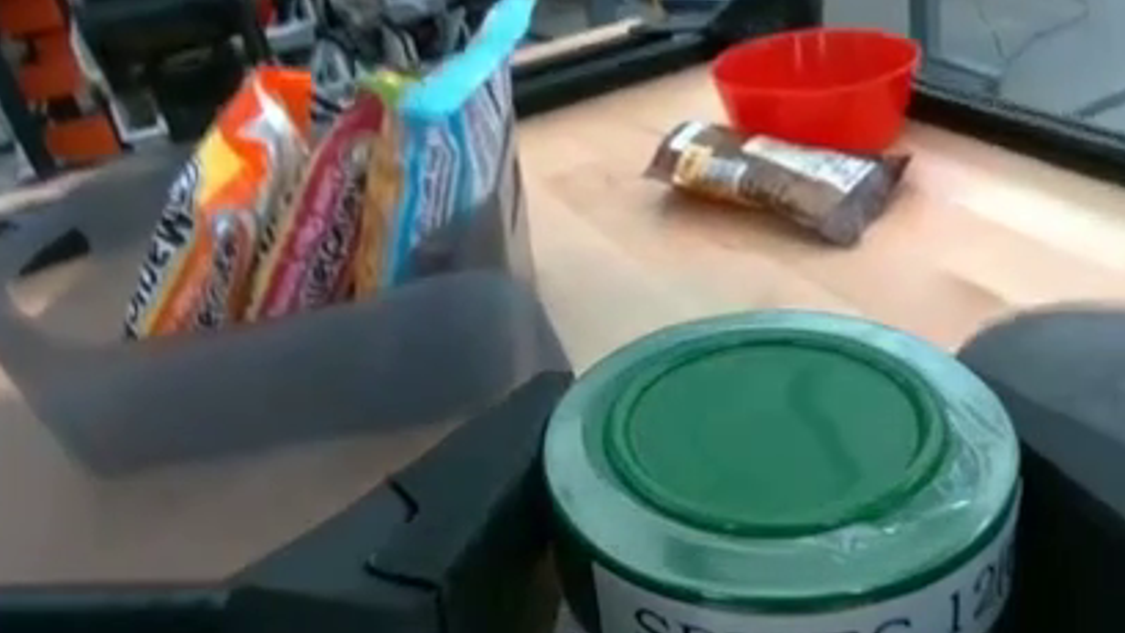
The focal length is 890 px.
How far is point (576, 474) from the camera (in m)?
0.080
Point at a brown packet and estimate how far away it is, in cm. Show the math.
Pixel: (823, 188)
Opposite edges: (651, 164), (887, 202)
Apparent size = sqrt((887 - 651)^2 + (202 - 164)^2) = 239 px
Real size ≈ 12.2 cm
Depth = focal length * real size / apparent size = 890 * 12.2 / 239 = 45.4 cm
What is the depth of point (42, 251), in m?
0.363
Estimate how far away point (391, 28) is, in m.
2.143
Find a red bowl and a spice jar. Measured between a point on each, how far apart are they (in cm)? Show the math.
Red bowl: at (782, 97), depth ≈ 46.6 cm
Spice jar: at (782, 449), depth ≈ 8.0 cm
Offset in the image plane ≈ 11.1 cm
Depth offset = 46.6 - 8.0 = 38.6 cm
Distance = sqrt(offset in the image plane^2 + depth offset^2) = sqrt(11.1^2 + 38.6^2) = 40.2 cm
